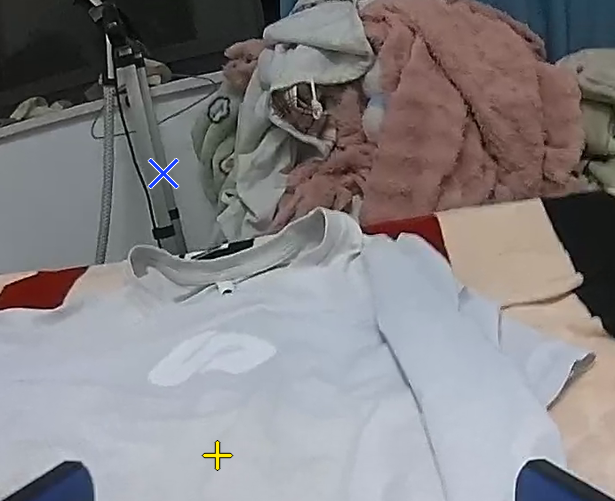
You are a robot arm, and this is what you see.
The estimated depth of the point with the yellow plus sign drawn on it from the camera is 0.37 m.
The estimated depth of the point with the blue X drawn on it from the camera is 1.67 m.
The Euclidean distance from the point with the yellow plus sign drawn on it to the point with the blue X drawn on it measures 1.37 m.
